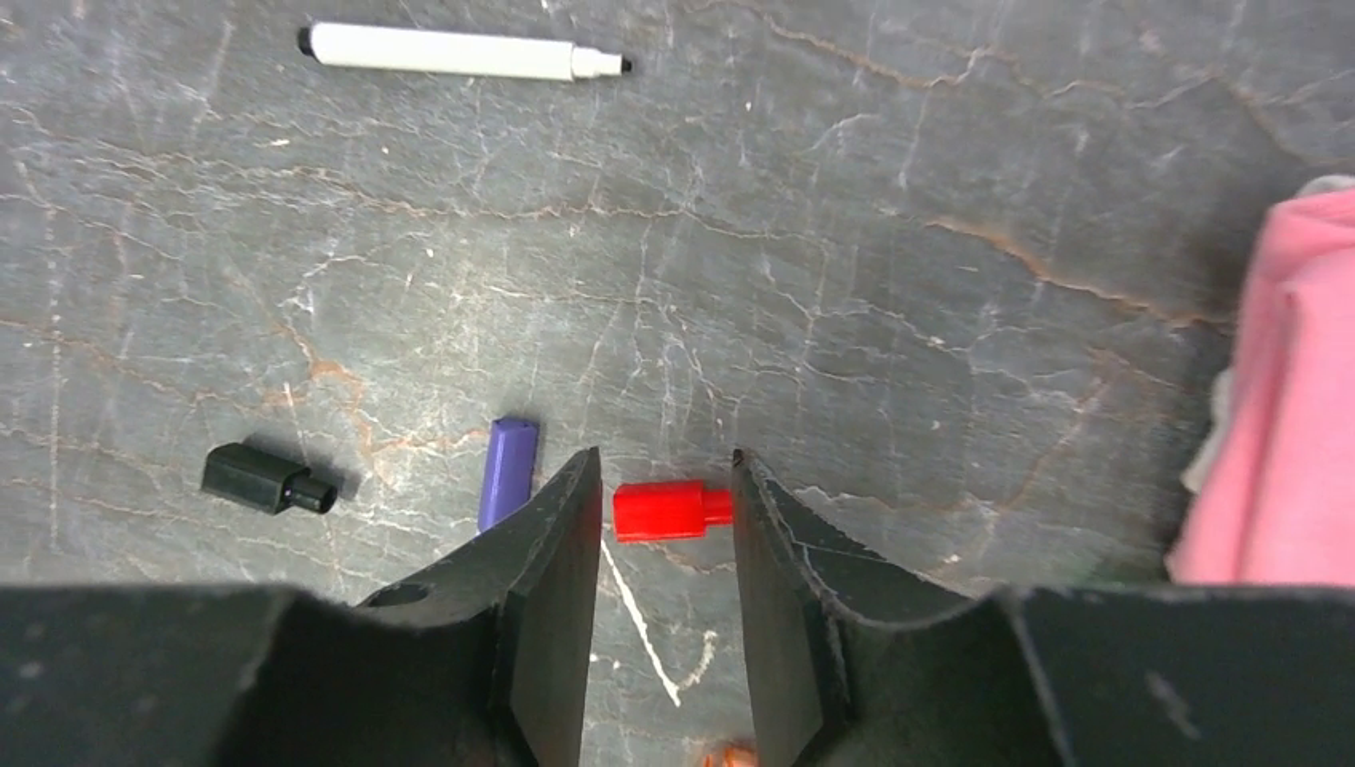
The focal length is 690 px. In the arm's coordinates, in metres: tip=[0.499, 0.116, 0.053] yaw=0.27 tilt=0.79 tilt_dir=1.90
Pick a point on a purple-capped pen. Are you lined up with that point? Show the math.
Purple-capped pen: at (510, 462)
Spot straight below the gripper: (676, 434)
Gap right in the image ≈ -0.043 m
Gap up in the image ≈ -0.007 m
Image right, in the arm's axes = (cos(yaw), sin(yaw)) = (cos(0.27), sin(0.27)) = (0.964, 0.267)
Image up, in the arm's axes = (-sin(yaw), cos(yaw)) = (-0.267, 0.964)
Move = gap right × image right + gap up × image up = -0.043 × (0.964, 0.267) + (-0.007) × (-0.267, 0.964) = (-0.040, -0.018) m
Target = tip + move = (0.499, 0.116) + (-0.040, -0.018) = (0.459, 0.098) m
Distance to move = √((-0.040)² + (-0.018)²) = 0.044 m
Lined up (within 0.02 m)? 0.044 ≥ 0.02, so no
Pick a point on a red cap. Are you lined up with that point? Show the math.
Red cap: at (660, 510)
Spot straight below the gripper: (676, 434)
Gap right in the image ≈ -0.004 m
Gap up in the image ≈ -0.019 m
Image right, in the arm's axes = (cos(yaw), sin(yaw)) = (cos(0.27), sin(0.27)) = (0.964, 0.267)
Image up, in the arm's axes = (-sin(yaw), cos(yaw)) = (-0.267, 0.964)
Move = gap right × image right + gap up × image up = -0.004 × (0.964, 0.267) + (-0.019) × (-0.267, 0.964) = (0.001, -0.019) m
Target = tip + move = (0.499, 0.116) + (0.001, -0.019) = (0.500, 0.097) m
Distance to move = √(0.001² + (-0.019)²) = 0.019 m
Lined up (within 0.02 m)? 0.019 < 0.02, so yes
